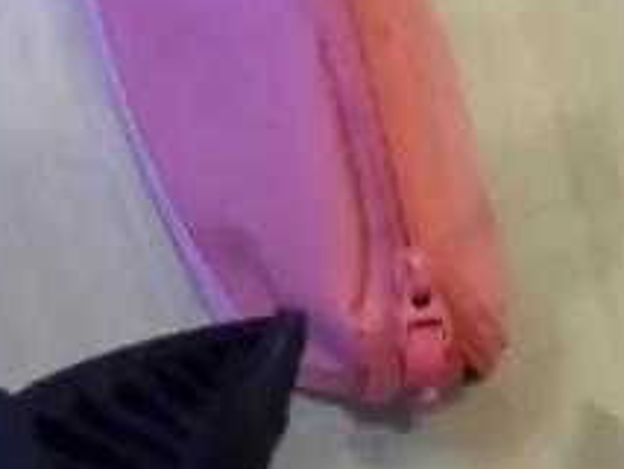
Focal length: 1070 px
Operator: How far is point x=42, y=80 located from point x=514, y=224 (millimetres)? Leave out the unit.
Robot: 144
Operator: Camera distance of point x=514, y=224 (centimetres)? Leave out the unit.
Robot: 33.7
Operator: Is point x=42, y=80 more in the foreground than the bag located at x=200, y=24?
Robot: No
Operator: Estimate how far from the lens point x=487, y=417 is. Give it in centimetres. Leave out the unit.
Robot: 32.8
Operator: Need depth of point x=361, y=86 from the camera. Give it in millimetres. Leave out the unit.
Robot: 253
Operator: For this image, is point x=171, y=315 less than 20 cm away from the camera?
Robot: No
